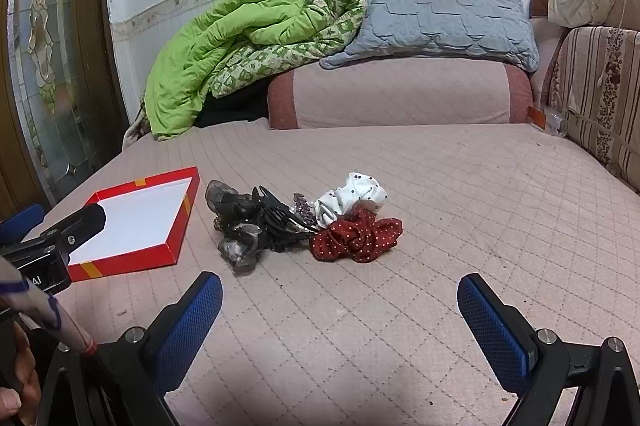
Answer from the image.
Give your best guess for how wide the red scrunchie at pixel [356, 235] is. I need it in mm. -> About 56 millimetres, judging by the image.
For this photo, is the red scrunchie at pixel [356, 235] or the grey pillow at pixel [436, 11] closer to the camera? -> The red scrunchie is closer to the camera.
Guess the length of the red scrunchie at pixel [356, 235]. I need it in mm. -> That's around 84 millimetres.
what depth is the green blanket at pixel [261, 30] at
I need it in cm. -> Approximately 75.9 centimetres.
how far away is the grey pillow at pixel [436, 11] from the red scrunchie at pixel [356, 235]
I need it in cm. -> About 74.2 centimetres, straight-line.
